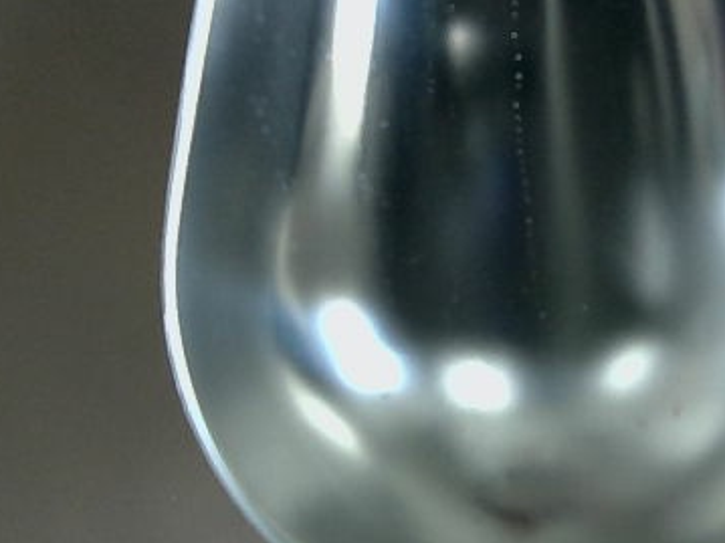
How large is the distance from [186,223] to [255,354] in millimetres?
22

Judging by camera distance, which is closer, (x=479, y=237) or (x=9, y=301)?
(x=479, y=237)

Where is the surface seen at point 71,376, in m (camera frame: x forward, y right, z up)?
(0.191, -0.057, -0.021)

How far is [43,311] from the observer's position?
18.6cm

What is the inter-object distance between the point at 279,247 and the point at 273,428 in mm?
27

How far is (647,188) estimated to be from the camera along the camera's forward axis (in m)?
0.142

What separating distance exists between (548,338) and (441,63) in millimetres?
46

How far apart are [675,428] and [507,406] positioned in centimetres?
2.5

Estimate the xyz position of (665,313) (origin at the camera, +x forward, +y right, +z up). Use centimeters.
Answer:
(13.9, 4.6, -0.7)

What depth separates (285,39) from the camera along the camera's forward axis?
0.471 feet

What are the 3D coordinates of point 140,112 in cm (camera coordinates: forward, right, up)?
(17.0, -4.0, 2.9)

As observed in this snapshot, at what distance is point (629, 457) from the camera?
13.4cm

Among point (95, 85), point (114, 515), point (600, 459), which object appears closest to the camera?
point (600, 459)

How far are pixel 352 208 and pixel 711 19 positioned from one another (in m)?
0.063

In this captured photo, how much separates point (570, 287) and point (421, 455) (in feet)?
0.113

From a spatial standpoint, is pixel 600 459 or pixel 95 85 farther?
pixel 95 85

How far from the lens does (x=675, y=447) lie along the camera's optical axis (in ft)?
0.441

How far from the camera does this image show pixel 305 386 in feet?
0.455

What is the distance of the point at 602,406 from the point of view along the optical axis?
0.137 meters

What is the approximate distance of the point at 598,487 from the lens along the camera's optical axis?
132mm

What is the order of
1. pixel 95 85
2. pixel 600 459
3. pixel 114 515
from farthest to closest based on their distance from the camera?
pixel 114 515 → pixel 95 85 → pixel 600 459

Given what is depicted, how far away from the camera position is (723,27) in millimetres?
140

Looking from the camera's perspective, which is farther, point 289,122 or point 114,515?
point 114,515
